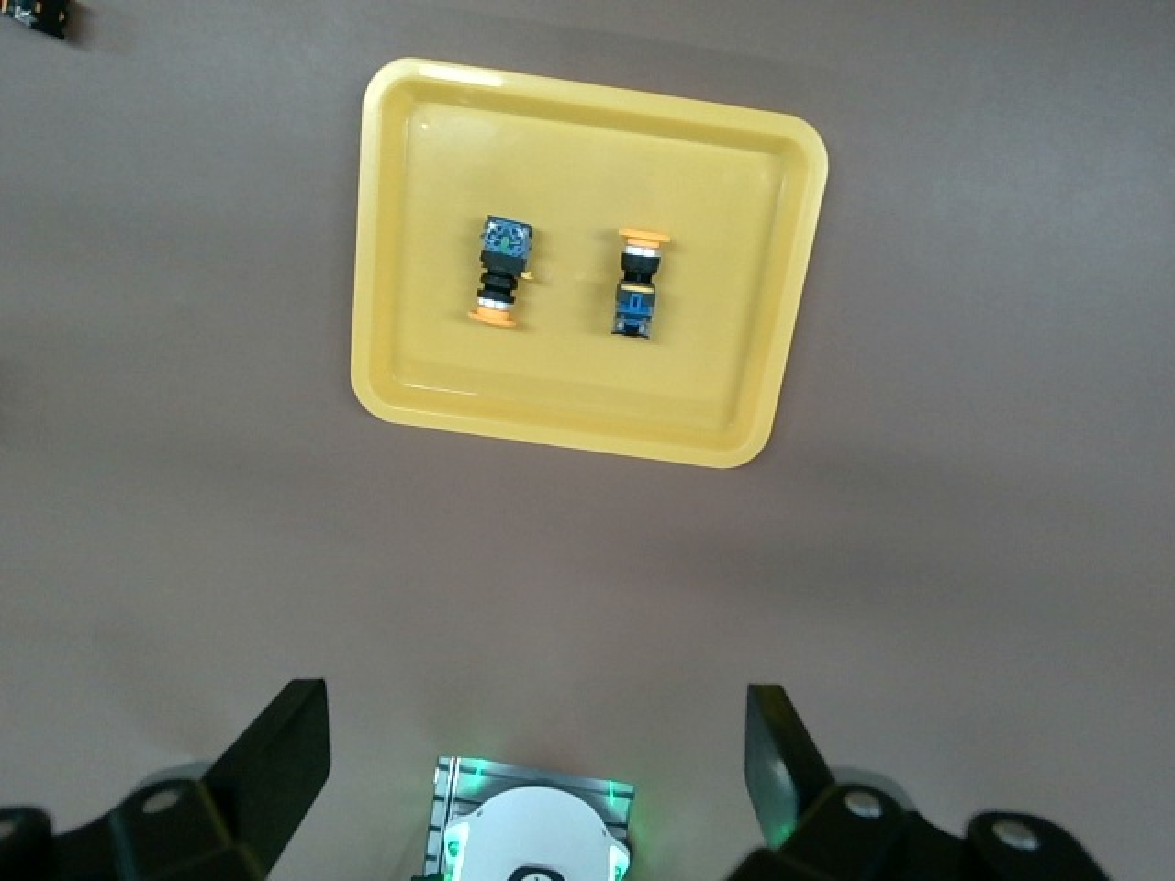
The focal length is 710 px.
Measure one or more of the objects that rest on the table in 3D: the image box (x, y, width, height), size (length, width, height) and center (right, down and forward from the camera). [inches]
yellow plastic tray: [352, 59, 476, 409]; [13.1, 10.4, 1.0]; [-0.2, -5.0, 21.4] in

